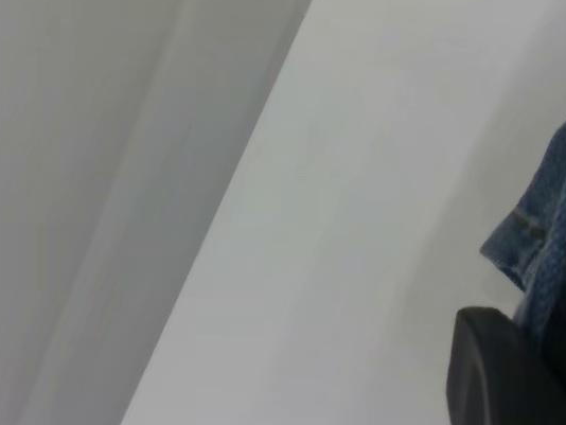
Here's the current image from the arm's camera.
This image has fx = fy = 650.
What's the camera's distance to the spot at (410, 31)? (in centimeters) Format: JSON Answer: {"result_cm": 26.7}
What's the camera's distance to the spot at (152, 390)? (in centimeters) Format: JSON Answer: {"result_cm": 33.3}
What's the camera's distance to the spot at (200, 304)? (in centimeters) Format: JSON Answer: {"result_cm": 32.1}
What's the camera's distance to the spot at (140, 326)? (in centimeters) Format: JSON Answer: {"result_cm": 36.5}
